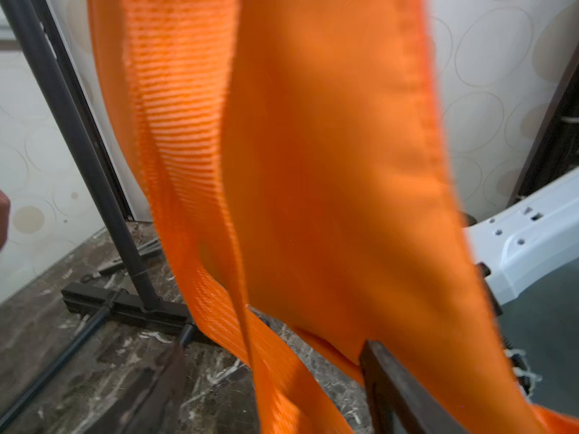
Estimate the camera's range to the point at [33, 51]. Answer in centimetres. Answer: Approx. 20.4 cm.
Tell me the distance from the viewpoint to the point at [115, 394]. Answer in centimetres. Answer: Approx. 30.4 cm.
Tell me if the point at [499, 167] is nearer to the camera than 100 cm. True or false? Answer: True.
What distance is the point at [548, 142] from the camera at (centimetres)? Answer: Approx. 45.5 cm.
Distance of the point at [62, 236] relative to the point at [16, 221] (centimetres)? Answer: Approx. 10.1 cm.
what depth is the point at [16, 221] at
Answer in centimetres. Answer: Approx. 48.4 cm.
